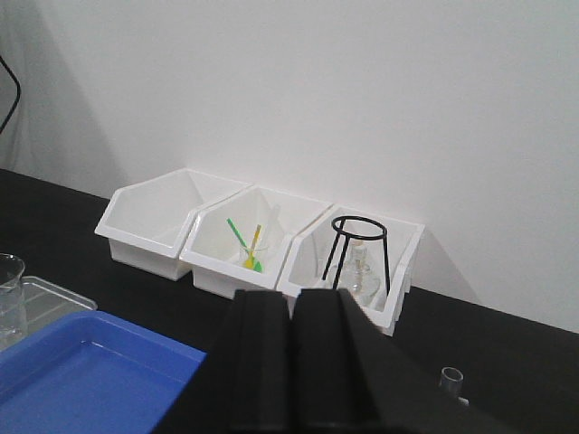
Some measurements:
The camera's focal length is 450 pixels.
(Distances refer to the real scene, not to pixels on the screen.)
Going straight from pixel 194,136 to pixel 142,177 covers 0.170 meters.
For pixel 142,177 versus pixel 135,333, the deeper object is pixel 142,177.
The distance of pixel 267,70 from pixel 135,333 is about 0.475 meters.
Out of pixel 194,136 and pixel 99,341, the one further from the camera is pixel 194,136.
Pixel 355,245 appears at a camera distance of 0.650 meters.
Pixel 267,70 has a depth from the camera of 0.772 meters.
The camera sees pixel 398,103 at a depth of 0.700 meters.
